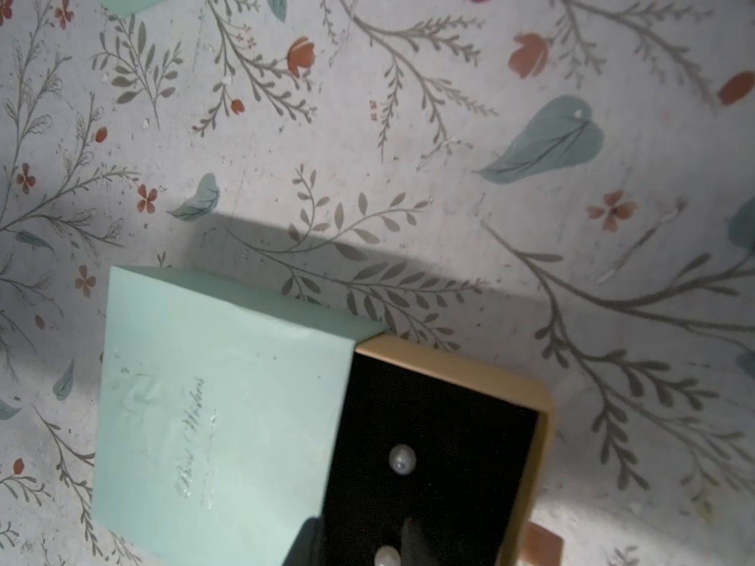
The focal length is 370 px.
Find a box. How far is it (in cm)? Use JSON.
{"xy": [261, 395], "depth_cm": 11.1}
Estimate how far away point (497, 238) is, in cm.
11.9
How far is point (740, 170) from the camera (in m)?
0.097
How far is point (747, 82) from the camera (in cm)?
9.5
